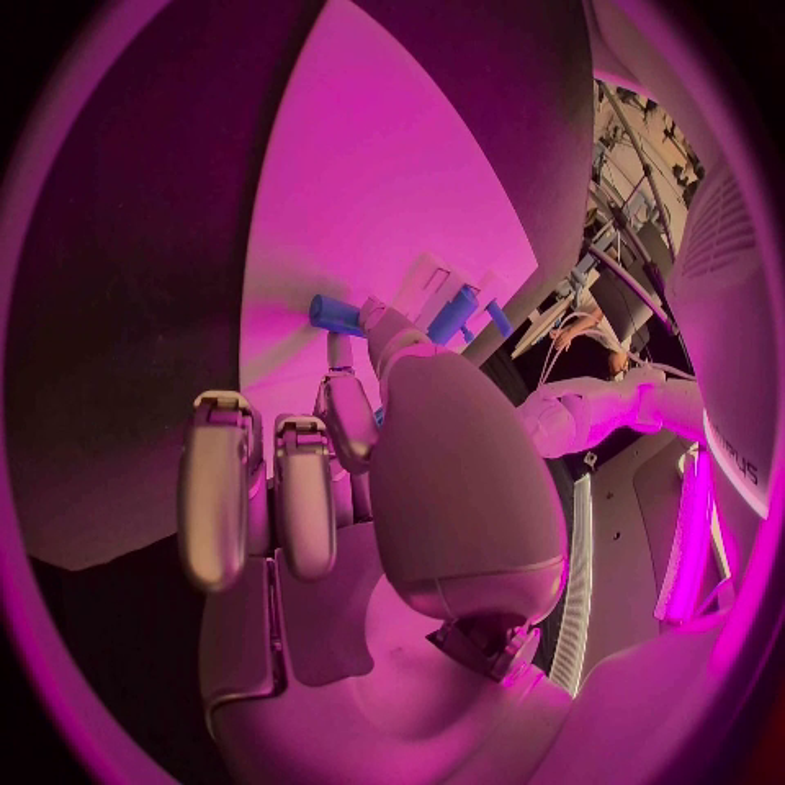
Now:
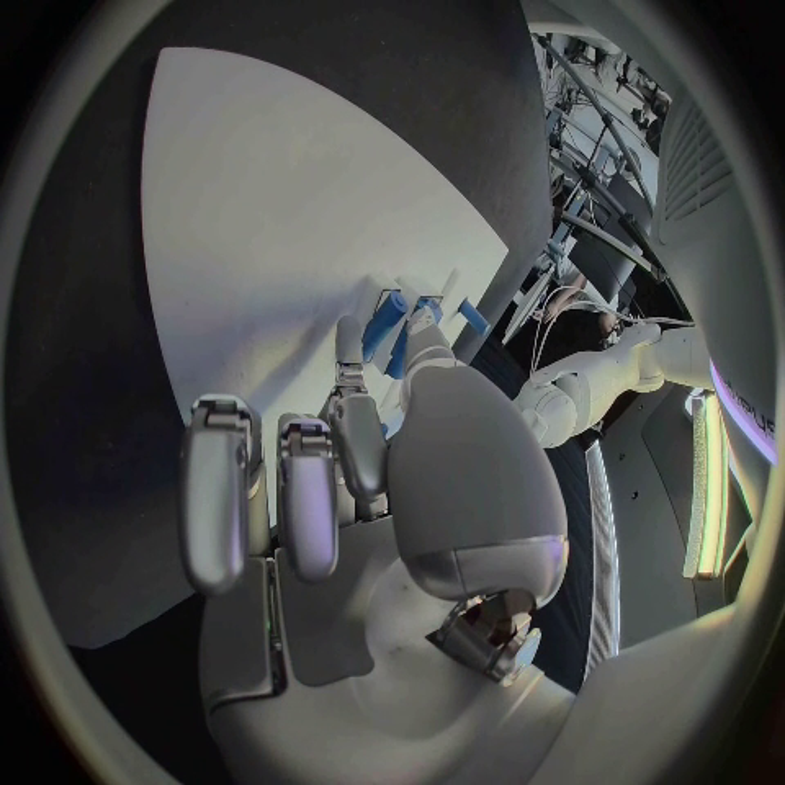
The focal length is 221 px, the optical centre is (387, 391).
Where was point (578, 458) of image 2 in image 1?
[567, 486]
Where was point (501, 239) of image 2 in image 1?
[534, 254]
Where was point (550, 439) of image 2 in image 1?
[548, 449]
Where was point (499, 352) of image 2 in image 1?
[506, 365]
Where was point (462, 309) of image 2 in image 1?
[489, 308]
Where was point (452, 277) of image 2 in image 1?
[487, 276]
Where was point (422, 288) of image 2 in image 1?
[466, 277]
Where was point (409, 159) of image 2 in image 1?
[480, 165]
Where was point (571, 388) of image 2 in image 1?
[574, 407]
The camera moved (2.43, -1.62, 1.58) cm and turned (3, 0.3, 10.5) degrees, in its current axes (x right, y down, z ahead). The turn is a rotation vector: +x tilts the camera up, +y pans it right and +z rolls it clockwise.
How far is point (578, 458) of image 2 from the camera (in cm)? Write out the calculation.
Match in image 1: (567, 486)
Lens distortion: too large to triangulate
Depth by eye: about 194.8 cm
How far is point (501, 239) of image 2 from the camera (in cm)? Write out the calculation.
Match in image 1: (534, 254)
Lens distortion: too large to triangulate
Depth by eye: about 24.5 cm
